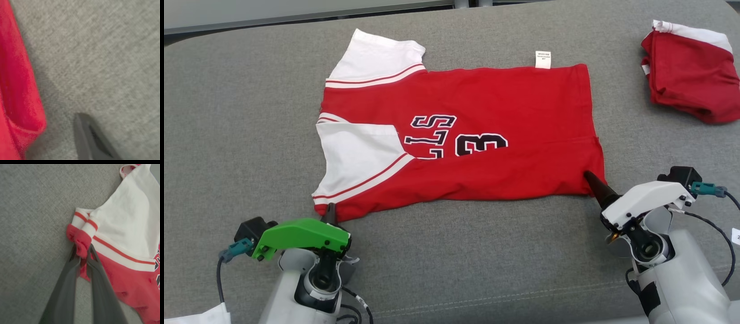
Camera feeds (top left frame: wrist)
estimated depth of the spot at pixel 42,27 (cm) = 11
estimated depth of the spot at pixel 75,118 (cm) = 10
estimated depth of the spot at pixel 146,156 (cm) = 9
estimated depth of the spot at pixel 127,70 (cm) = 9
estimated depth of the spot at pixel 36,23 (cm) = 11
estimated depth of the spot at pixel 70,40 (cm) = 10
